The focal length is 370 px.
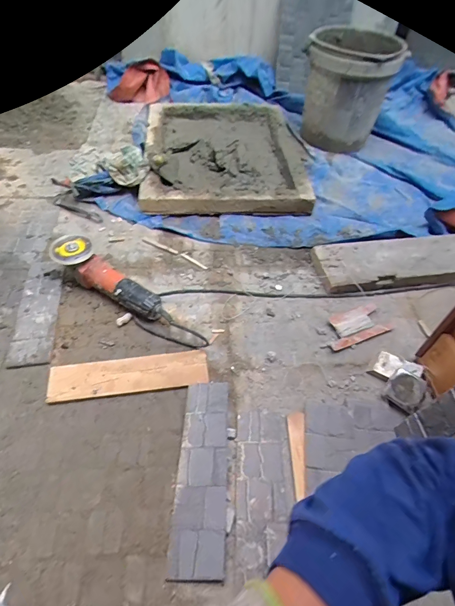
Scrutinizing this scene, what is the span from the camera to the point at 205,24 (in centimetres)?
150.1

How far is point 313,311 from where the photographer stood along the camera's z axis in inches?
32.97

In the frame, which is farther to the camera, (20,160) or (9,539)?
(20,160)

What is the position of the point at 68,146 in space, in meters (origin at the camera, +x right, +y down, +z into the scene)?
(-0.559, -0.550, 1.287)

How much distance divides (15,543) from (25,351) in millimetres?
332

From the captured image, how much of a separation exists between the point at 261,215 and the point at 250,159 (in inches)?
9.73

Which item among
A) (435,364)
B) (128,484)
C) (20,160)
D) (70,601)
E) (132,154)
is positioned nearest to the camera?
(70,601)

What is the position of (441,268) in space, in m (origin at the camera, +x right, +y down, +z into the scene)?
(0.548, -0.089, 0.936)

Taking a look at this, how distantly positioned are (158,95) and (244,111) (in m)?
0.367

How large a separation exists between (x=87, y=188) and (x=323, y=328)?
28.95 inches

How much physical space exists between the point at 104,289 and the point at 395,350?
0.651m

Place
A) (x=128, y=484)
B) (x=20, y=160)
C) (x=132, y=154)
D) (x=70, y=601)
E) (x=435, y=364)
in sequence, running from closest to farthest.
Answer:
(x=70, y=601) < (x=128, y=484) < (x=435, y=364) < (x=132, y=154) < (x=20, y=160)

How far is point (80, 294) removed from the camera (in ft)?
2.744

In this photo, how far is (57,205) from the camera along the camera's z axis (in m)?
1.031

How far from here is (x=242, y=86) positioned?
151.6 centimetres

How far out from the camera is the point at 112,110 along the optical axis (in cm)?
142.6

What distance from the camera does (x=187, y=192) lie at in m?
0.996

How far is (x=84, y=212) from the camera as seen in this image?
101.7 centimetres

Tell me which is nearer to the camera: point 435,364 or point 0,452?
point 0,452

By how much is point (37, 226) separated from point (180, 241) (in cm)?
38.7

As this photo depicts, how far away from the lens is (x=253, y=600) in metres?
0.182

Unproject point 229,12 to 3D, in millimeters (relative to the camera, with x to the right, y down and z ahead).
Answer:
(7, -1161, 1462)

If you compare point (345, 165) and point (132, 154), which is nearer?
point (132, 154)
